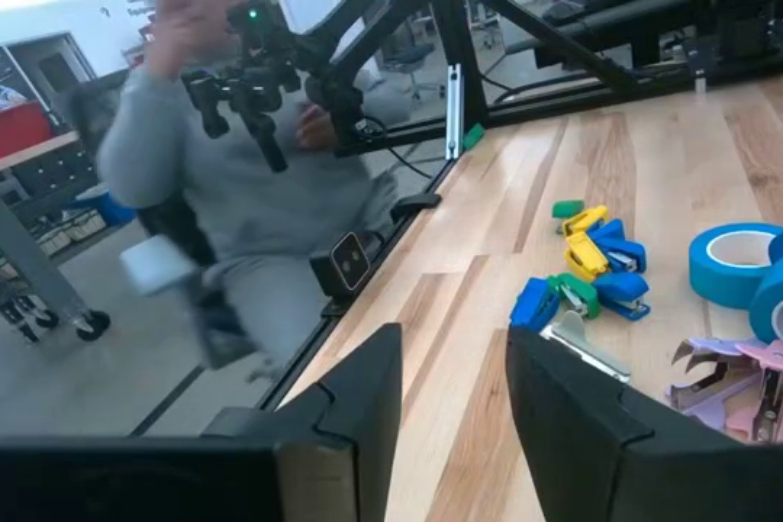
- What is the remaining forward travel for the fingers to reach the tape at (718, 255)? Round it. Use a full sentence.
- Ignoring sideways offset, the tape at (718, 255) is ahead of the fingertips along the gripper's pointing direction by 19 cm.
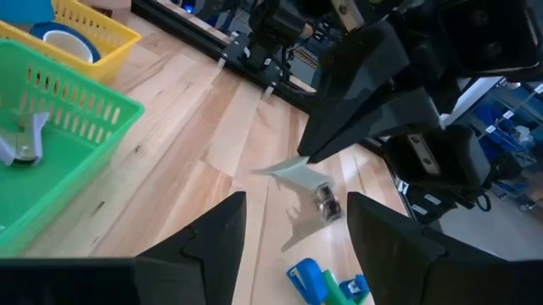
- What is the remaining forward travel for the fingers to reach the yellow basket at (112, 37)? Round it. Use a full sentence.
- Ignoring sideways offset, the yellow basket at (112, 37) is ahead of the fingertips along the gripper's pointing direction by 25 cm.
